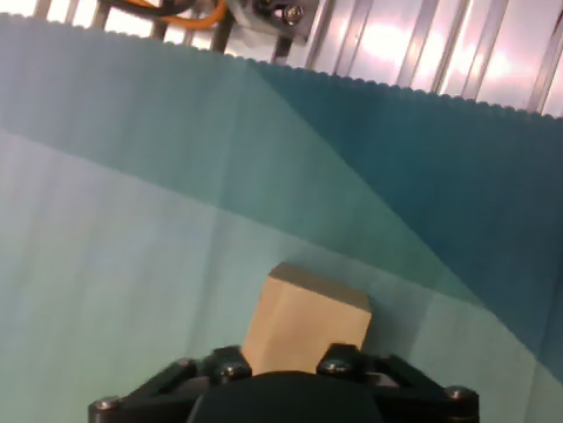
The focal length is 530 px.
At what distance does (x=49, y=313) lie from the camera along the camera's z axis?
0.35 m

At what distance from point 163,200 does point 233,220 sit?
0.05 m

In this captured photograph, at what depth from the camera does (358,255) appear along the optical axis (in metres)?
0.33

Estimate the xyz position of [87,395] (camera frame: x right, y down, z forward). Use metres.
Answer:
(-0.126, 0.119, 0.349)

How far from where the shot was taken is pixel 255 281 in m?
0.34

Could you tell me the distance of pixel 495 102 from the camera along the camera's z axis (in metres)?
0.32

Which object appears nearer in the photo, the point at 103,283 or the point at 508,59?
the point at 508,59

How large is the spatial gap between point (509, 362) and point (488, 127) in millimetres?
145

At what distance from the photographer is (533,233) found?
0.32 meters

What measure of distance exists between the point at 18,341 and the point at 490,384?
0.30 m

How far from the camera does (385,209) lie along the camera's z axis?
331 millimetres

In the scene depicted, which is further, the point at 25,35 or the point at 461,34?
the point at 25,35

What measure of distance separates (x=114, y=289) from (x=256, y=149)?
129 millimetres

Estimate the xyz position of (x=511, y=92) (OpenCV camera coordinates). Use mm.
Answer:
(142, -73, 324)

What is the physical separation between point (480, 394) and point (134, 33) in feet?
1.03

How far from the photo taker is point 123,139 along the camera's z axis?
34.6 centimetres

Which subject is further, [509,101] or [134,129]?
[134,129]

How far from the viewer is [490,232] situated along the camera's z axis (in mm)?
325

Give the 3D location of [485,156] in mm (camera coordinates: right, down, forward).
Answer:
(126, -34, 325)

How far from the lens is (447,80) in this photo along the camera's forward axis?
1.073 feet

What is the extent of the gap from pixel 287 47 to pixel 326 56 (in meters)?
0.03
